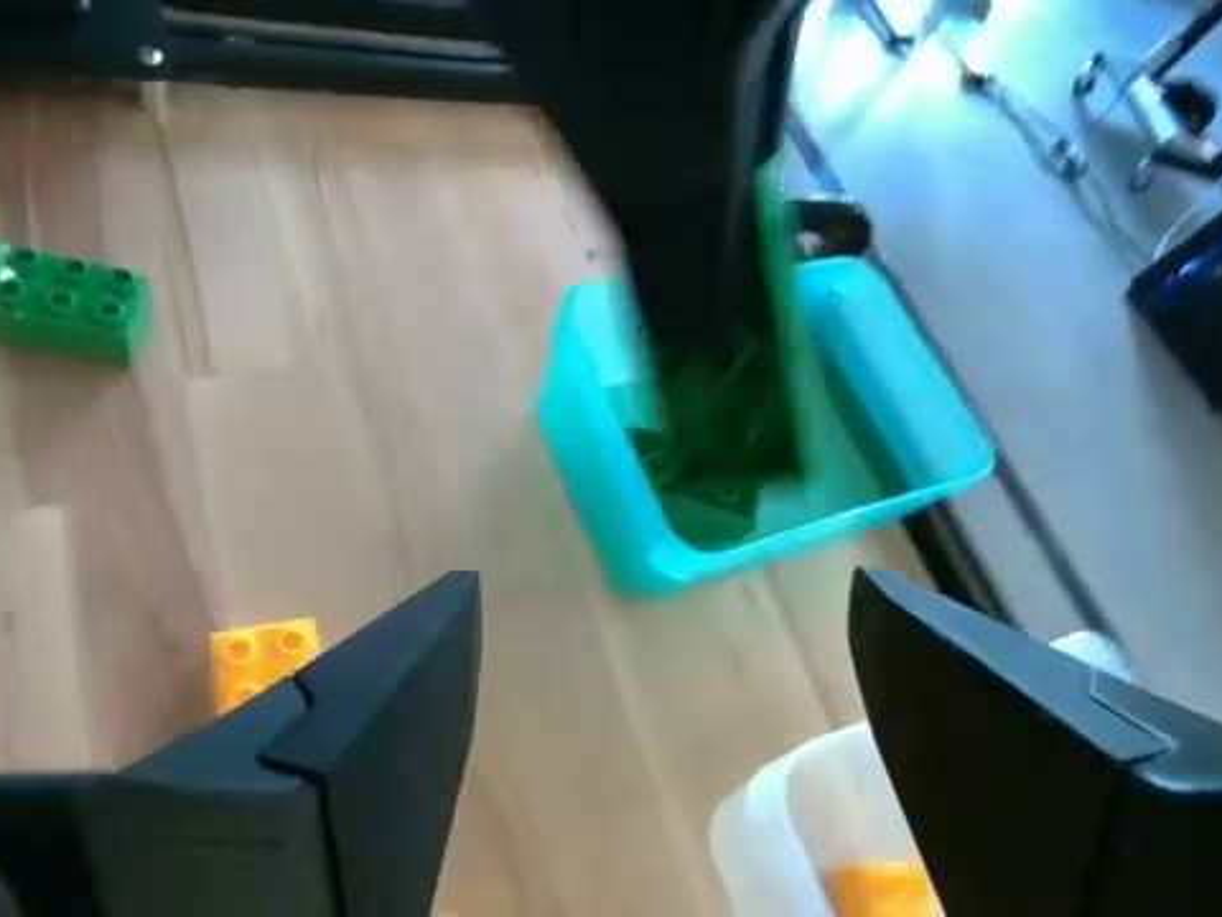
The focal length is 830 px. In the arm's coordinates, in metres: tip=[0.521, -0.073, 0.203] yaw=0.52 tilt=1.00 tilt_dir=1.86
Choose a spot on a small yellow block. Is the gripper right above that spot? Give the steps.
Small yellow block: pixel (882, 882)
Where the gripper would land: (417, 854)
Error right in the picture ≈ 0.174 m
Error up in the picture ≈ -0.003 m
Picture right, in the arm's axes = (cos(yaw), sin(yaw)) = (cos(0.52), sin(0.52)) = (0.868, 0.497)
Picture up, in the arm's axes = (-sin(yaw), cos(yaw)) = (-0.497, 0.868)
Move = error right × picture right + error up × picture up = 0.174 × (0.868, 0.497) + (-0.003) × (-0.497, 0.868) = (0.153, 0.084) m
Goal = tip + move = (0.521, -0.073) + (0.153, 0.084) = (0.674, 0.011) m
Length of the move = √(0.153² + 0.084²) = 0.175 m
Lined up (within 0.02 m)? 0.175 ≥ 0.02, so no
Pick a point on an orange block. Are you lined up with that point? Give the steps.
Orange block: pixel (266, 650)
Where the gripper would land: (417, 854)
Error right in the picture ≈ -0.060 m
Error up in the picture ≈ 0.053 m
Picture right, in the arm's axes = (cos(yaw), sin(yaw)) = (cos(0.52), sin(0.52)) = (0.868, 0.497)
Picture up, in the arm's axes = (-sin(yaw), cos(yaw)) = (-0.497, 0.868)
Move = error right × picture right + error up × picture up = -0.060 × (0.868, 0.497) + 0.053 × (-0.497, 0.868) = (-0.078, 0.016) m
Goal = tip + move = (0.521, -0.073) + (-0.078, 0.016) = (0.443, -0.057) m
Length of the move = √((-0.078)² + 0.016²) = 0.080 m
Lined up (within 0.02 m)? 0.080 ≥ 0.02, so no
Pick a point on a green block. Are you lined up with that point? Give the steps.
Green block: pixel (24, 296)
Where the gripper would land: (417, 854)
Error right in the picture ≈ -0.169 m
Error up in the picture ≈ 0.169 m
Picture right, in the arm's axes = (cos(yaw), sin(yaw)) = (cos(0.52), sin(0.52)) = (0.868, 0.497)
Picture up, in the arm's axes = (-sin(yaw), cos(yaw)) = (-0.497, 0.868)
Move = error right × picture right + error up × picture up = -0.169 × (0.868, 0.497) + 0.169 × (-0.497, 0.868) = (-0.231, 0.063) m
Goal = tip + move = (0.521, -0.073) + (-0.231, 0.063) = (0.290, -0.010) m
Length of the move = √((-0.231)² + 0.063²) = 0.239 m
Lined up (within 0.02 m)? 0.239 ≥ 0.02, so no
